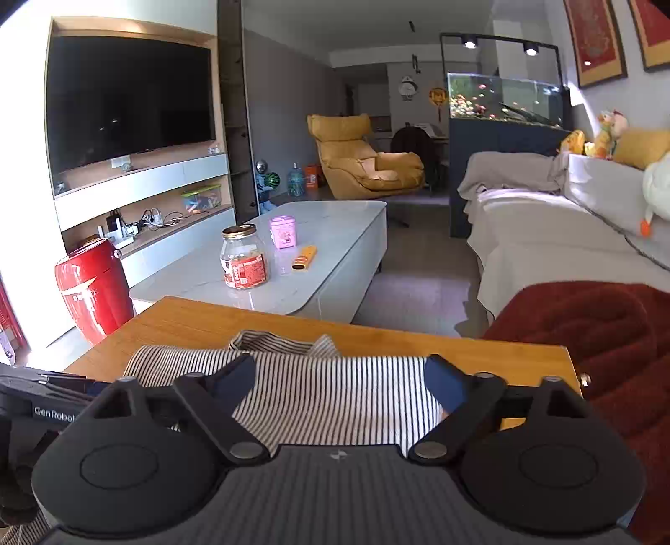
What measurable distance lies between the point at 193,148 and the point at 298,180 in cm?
189.0

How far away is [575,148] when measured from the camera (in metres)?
1.421

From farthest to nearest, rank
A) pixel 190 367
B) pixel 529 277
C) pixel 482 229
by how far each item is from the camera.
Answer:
pixel 482 229, pixel 529 277, pixel 190 367

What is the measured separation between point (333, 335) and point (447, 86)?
2.177m

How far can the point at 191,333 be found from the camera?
0.370 metres

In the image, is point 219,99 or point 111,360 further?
point 219,99

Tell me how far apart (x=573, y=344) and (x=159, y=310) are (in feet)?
2.037

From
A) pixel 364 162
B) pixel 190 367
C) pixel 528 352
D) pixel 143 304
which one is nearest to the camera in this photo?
pixel 190 367

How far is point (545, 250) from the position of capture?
2.400 ft

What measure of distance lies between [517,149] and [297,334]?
2.144m

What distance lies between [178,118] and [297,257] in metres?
2.093

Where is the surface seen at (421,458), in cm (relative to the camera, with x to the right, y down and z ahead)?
(1.6, 3.3, 5.2)

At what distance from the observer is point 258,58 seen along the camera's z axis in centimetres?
285.7

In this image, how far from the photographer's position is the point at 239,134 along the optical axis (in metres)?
2.754

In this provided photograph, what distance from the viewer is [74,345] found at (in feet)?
4.046

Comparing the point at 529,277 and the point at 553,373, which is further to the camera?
the point at 529,277

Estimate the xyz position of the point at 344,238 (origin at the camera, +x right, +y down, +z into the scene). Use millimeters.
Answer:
(18, -152, 1031)

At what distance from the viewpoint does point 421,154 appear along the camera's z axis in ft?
10.676

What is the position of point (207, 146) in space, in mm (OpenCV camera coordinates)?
(-1185, -1251, 2449)

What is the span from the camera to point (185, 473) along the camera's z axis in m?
0.045

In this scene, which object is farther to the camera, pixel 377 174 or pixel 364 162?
pixel 364 162

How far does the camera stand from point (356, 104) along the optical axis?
564.8 centimetres

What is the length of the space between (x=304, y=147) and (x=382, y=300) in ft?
11.532
